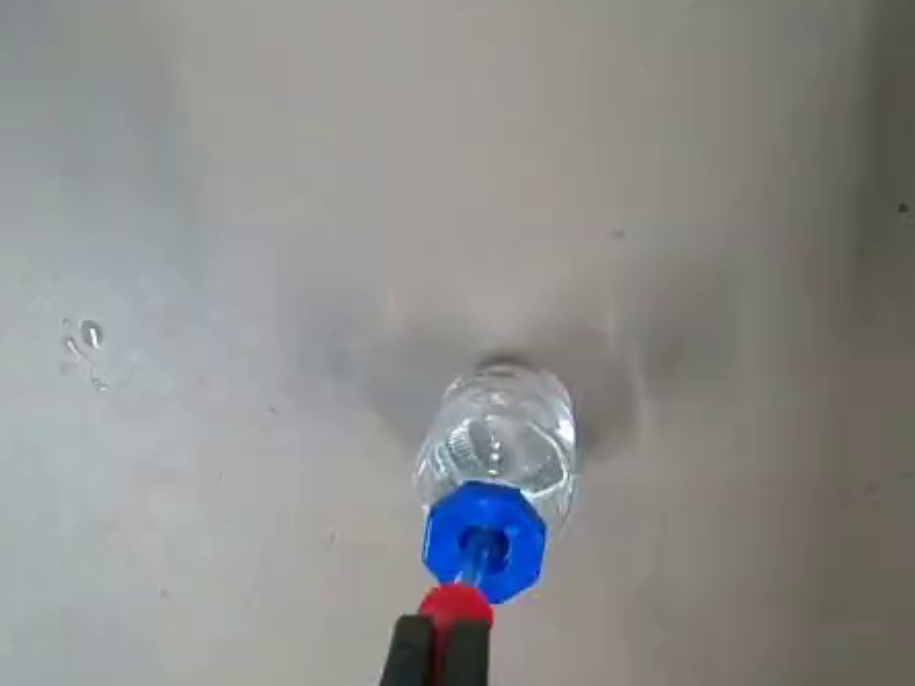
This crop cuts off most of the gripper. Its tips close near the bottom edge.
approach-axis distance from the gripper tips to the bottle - 10 centimetres
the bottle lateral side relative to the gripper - right
